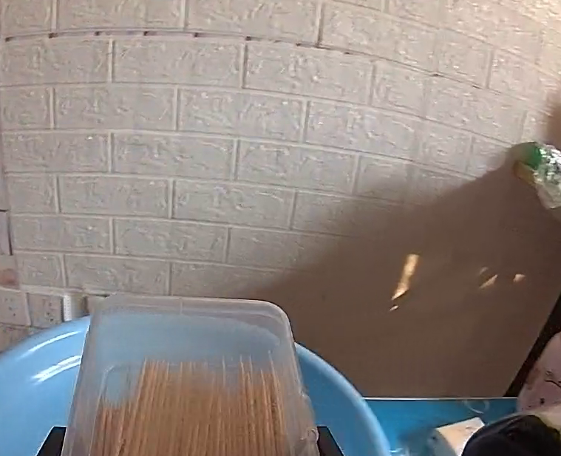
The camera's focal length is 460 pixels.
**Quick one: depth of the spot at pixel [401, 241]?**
80 cm.

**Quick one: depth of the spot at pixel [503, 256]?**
83 cm.

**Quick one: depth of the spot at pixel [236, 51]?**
65 cm.

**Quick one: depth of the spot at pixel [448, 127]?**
72 cm.

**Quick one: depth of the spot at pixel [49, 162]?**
68 cm.

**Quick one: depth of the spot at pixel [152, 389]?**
11 cm.

